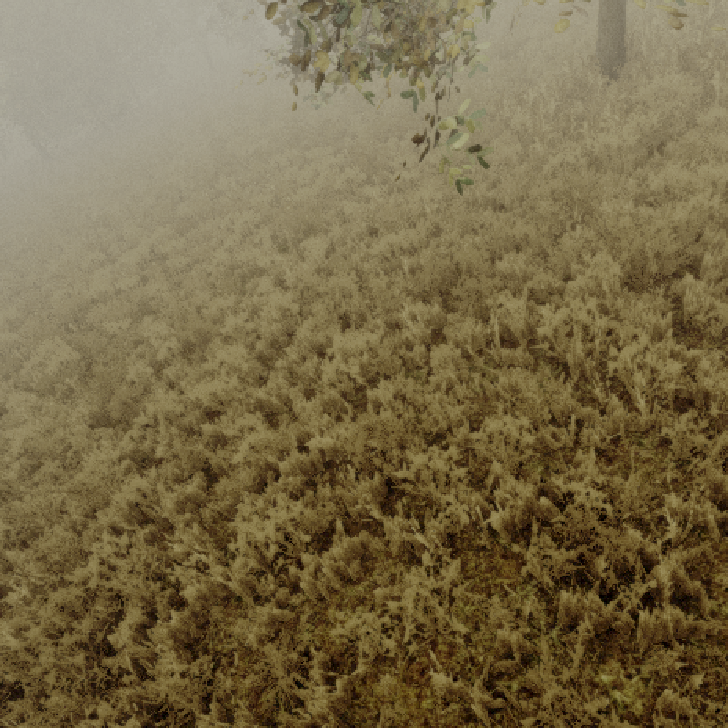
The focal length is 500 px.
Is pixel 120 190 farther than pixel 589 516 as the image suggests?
Yes

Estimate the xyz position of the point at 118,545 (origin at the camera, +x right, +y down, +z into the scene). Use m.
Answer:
(-2.68, 1.97, 5.26)

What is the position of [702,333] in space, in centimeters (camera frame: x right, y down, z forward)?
(316, -29, 502)

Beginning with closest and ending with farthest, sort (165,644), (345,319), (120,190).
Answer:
(165,644), (345,319), (120,190)

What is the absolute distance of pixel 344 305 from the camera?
654cm

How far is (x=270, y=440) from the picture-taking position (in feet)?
16.9

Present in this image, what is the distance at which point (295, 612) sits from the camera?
416cm

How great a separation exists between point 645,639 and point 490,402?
2.38 metres

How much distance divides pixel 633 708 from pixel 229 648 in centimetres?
289

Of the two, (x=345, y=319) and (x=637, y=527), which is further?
(x=345, y=319)

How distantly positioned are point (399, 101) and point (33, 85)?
2745cm

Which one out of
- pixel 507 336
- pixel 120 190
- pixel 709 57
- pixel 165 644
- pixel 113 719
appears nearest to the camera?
pixel 113 719

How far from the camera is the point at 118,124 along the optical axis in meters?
30.5

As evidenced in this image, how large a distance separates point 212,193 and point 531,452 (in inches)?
457

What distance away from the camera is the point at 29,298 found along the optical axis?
1147cm

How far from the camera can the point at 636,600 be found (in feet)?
10.6

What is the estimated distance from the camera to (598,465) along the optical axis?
4.09 meters

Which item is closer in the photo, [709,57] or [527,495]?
[527,495]

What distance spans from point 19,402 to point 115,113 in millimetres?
27053

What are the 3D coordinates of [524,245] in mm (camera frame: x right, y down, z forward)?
(2021, -1516, 6600)

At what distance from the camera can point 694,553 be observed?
342 centimetres

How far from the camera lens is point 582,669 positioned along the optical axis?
10.9 ft
